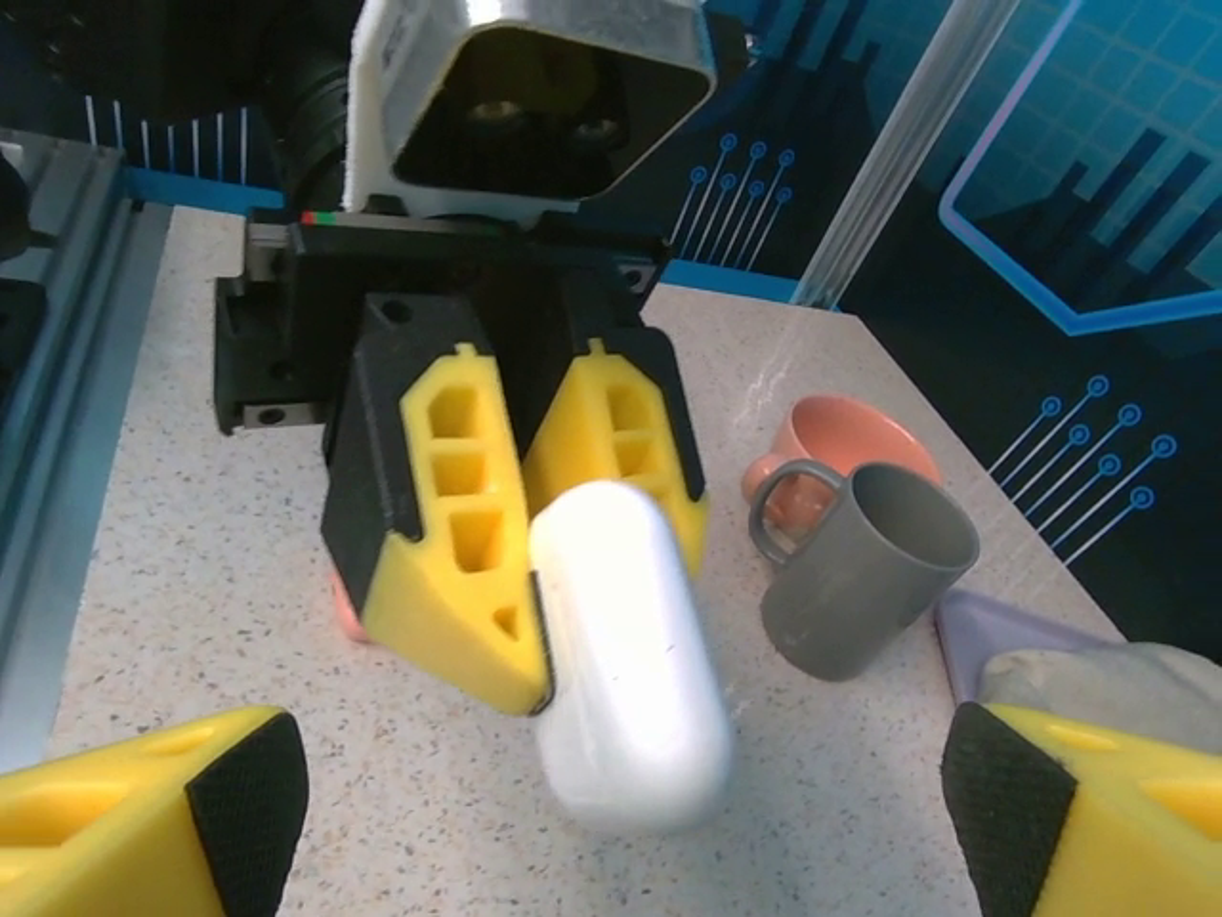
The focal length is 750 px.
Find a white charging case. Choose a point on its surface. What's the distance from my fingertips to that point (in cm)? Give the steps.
Where the fingertips would meet: at (624, 744), depth ≈ 9.3 cm
White charging case: at (634, 726), depth ≈ 11.3 cm
Forward = object depth − fingertip depth = 11.3 − 9.3 = 2.0 cm
Right of the fingertips ≈ 0.2 cm
Down from the fingertips ≈ 0.5 cm
Total distance = √(forward² + right² + down²) = √(2.0² + 0.2² + 0.5²) = 2.1 cm
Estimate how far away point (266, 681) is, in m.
0.340
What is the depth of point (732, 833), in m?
0.361
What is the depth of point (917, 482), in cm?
43.6
